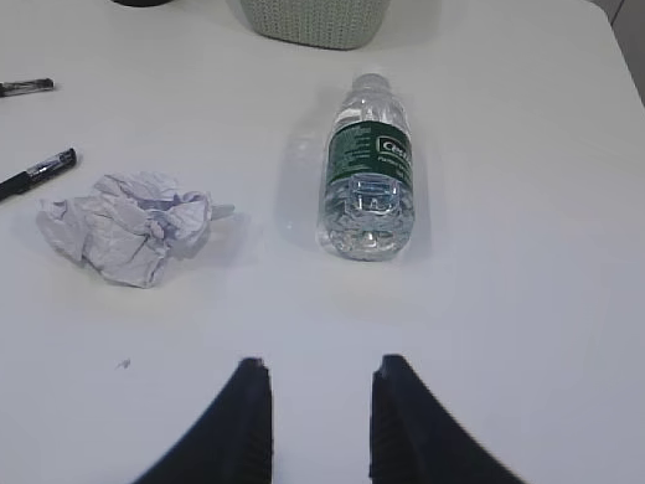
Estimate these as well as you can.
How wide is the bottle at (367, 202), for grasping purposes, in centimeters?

I'd say 5.7 cm.

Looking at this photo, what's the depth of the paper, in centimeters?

The depth is 36.6 cm.

